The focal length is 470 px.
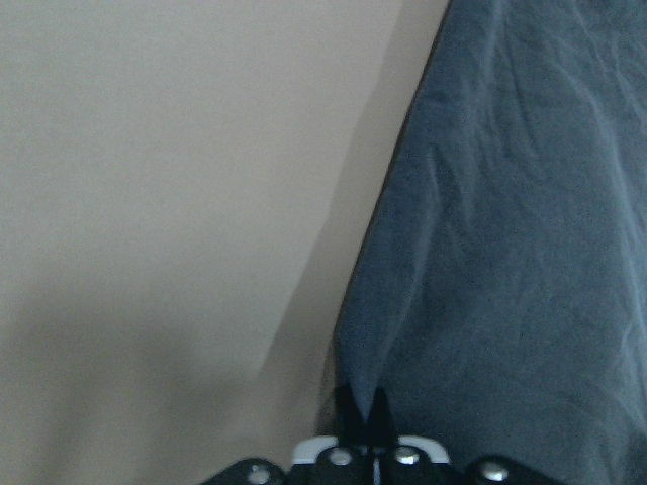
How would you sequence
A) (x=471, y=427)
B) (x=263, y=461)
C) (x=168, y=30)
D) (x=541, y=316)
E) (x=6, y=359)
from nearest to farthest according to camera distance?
(x=263, y=461) → (x=6, y=359) → (x=168, y=30) → (x=471, y=427) → (x=541, y=316)

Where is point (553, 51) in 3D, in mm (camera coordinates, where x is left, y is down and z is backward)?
(-129, -109, -263)

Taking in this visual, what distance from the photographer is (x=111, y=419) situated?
0.472 ft

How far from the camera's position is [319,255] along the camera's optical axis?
186 mm

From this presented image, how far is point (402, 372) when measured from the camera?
0.203m

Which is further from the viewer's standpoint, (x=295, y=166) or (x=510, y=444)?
(x=510, y=444)

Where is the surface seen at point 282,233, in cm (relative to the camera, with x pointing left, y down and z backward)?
(1.6, -0.4, -17.7)

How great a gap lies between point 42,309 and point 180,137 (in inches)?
2.65

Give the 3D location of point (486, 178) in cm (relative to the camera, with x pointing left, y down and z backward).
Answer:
(-8.1, -3.3, -23.4)

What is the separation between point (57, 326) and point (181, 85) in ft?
0.280

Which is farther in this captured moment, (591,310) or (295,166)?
(591,310)

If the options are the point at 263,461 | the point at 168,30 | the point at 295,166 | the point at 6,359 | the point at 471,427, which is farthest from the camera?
the point at 471,427

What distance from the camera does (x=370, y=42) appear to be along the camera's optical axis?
203 millimetres

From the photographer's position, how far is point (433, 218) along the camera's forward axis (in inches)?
8.41

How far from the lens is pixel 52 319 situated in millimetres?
137

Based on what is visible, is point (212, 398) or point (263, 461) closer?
point (263, 461)

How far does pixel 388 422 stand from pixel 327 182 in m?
0.095

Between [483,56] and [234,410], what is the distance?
0.659ft

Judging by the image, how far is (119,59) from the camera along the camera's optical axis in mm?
146

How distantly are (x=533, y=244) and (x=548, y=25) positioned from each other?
0.126m

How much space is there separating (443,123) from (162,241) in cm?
13.8

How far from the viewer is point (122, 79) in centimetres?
14.7

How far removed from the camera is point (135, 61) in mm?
149
